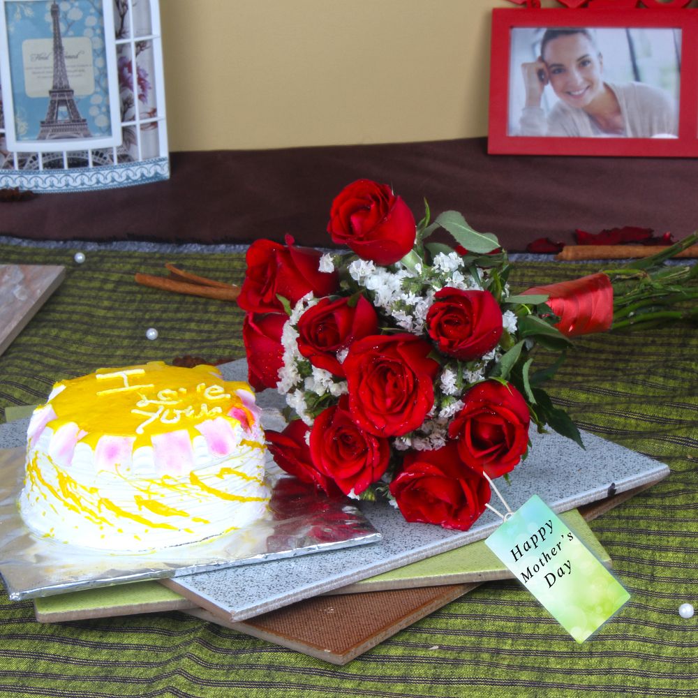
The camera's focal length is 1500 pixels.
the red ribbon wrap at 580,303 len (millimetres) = 67
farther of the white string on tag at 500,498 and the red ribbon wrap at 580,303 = red ribbon wrap
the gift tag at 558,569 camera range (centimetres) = 79.1
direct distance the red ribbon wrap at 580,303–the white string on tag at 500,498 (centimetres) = 26.7
